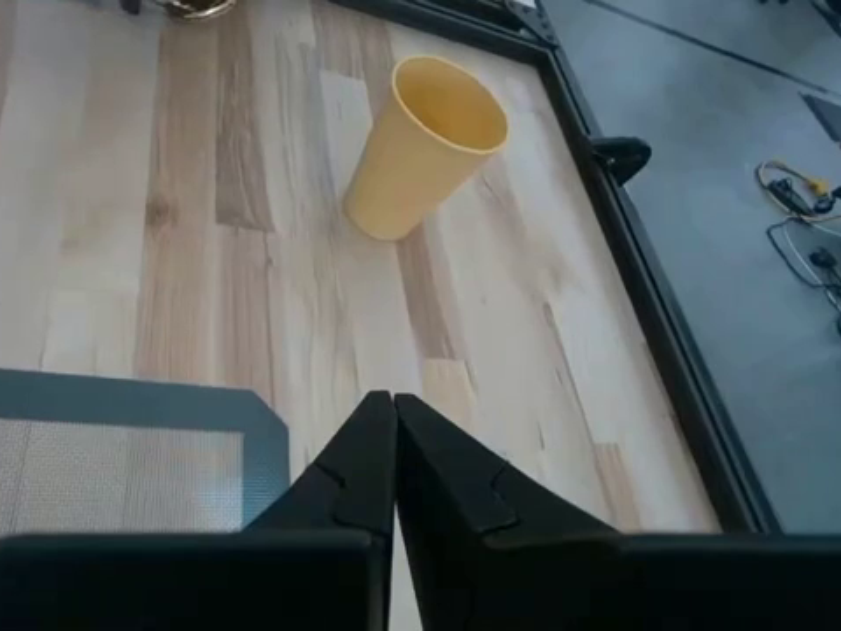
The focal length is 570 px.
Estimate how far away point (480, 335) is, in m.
0.405
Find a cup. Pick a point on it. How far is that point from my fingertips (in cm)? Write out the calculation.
Where the fingertips would meet: pixel (395, 414), depth ≈ 10.9 cm
Cup: pixel (410, 163), depth ≈ 34.4 cm
Forward = object depth − fingertip depth = 34.4 − 10.9 = 23.5 cm
Right of the fingertips ≈ 3.2 cm
Down from the fingertips ≈ -11.2 cm
Distance = √(forward² + right² + down²) = √(23.5² + 3.2² + (-11.2)²) = 26.2 cm
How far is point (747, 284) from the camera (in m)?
2.361
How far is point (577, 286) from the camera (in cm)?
47.3
